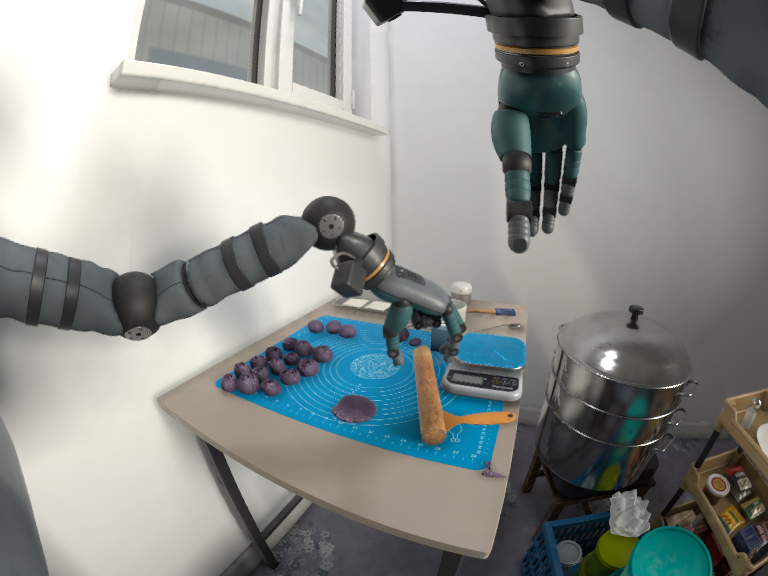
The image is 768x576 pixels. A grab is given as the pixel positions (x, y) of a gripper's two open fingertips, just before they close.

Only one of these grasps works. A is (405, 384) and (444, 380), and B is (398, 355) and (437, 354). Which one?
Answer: A

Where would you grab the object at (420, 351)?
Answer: [[409, 392], [441, 392]]

